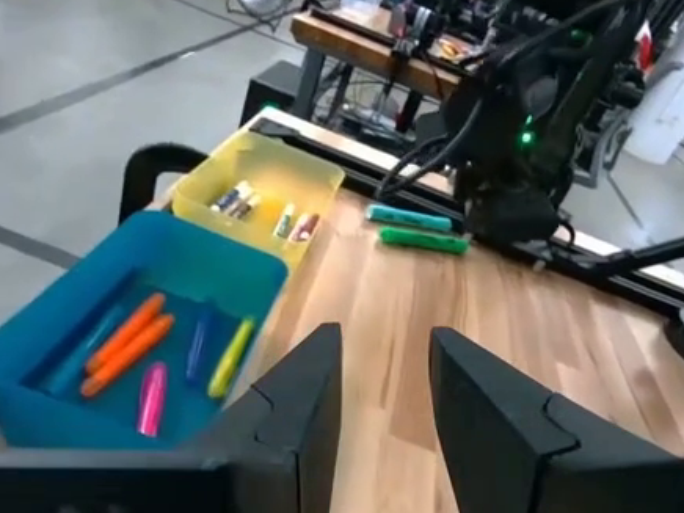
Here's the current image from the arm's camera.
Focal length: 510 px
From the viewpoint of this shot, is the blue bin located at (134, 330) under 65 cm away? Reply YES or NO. YES
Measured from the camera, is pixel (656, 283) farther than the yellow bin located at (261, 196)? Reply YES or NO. YES
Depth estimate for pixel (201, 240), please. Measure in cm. 40.5 cm
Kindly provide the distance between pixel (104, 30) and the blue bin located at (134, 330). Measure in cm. 389.1 cm
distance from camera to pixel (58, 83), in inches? 105.6 in
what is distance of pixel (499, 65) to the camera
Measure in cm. 35.5 cm
